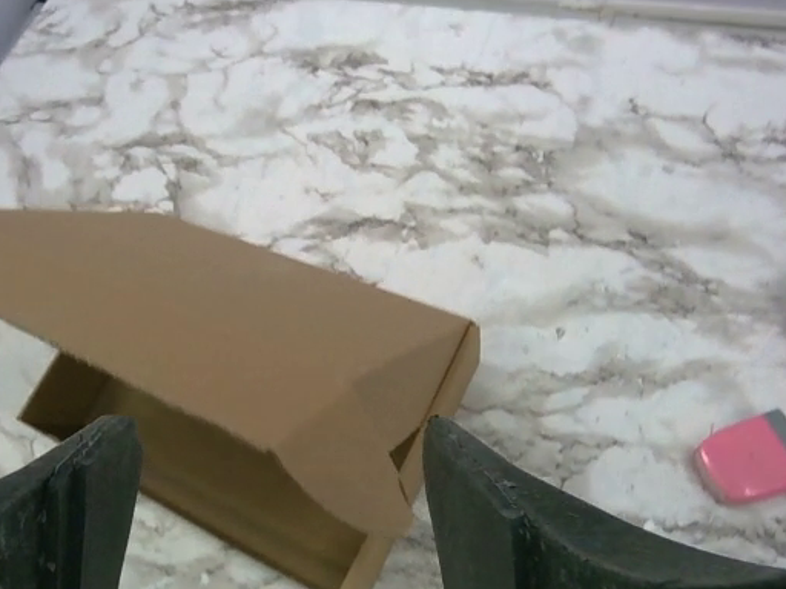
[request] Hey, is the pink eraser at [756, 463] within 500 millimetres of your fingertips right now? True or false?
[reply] True
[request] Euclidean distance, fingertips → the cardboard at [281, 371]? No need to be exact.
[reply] About 105 millimetres
